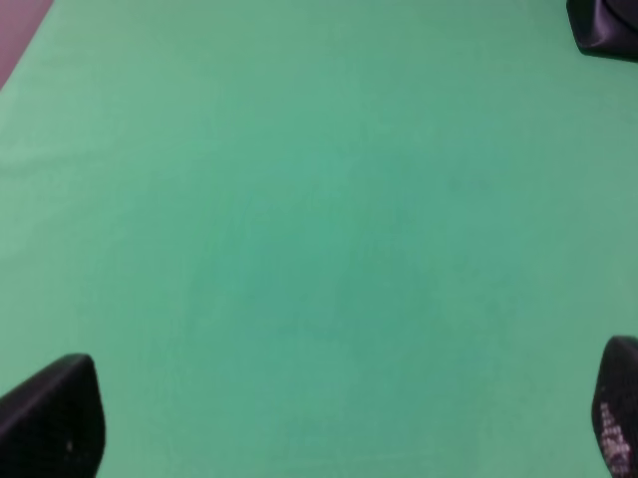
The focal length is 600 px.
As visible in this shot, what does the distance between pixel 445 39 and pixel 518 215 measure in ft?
0.619

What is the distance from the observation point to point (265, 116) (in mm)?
479

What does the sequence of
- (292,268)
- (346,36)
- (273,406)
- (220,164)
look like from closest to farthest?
1. (273,406)
2. (292,268)
3. (220,164)
4. (346,36)

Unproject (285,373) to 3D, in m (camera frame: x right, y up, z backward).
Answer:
(-0.020, -0.084, -0.369)

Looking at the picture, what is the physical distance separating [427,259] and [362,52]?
20.8 centimetres

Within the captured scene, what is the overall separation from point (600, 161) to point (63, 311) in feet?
1.322

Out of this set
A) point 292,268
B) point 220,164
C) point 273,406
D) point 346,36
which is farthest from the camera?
point 346,36

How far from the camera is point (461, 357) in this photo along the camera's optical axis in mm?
382

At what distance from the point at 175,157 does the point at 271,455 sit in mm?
226

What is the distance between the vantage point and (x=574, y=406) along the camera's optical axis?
14.55 inches

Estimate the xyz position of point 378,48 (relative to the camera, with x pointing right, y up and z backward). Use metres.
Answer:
(0.052, 0.163, -0.528)

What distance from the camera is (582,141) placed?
1.589 feet

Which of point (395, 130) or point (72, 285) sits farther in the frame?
point (395, 130)

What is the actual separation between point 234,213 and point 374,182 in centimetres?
10.6

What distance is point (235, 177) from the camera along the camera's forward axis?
445 mm

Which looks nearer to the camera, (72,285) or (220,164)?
(72,285)

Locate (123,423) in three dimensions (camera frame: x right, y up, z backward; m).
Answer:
(-0.111, -0.107, -0.348)

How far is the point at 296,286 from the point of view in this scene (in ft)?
1.317

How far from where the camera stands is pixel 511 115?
49.5 cm

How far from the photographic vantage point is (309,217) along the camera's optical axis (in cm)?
43.1

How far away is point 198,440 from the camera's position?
1.134 ft

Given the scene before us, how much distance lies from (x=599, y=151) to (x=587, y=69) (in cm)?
9.3

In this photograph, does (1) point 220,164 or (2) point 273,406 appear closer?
(2) point 273,406
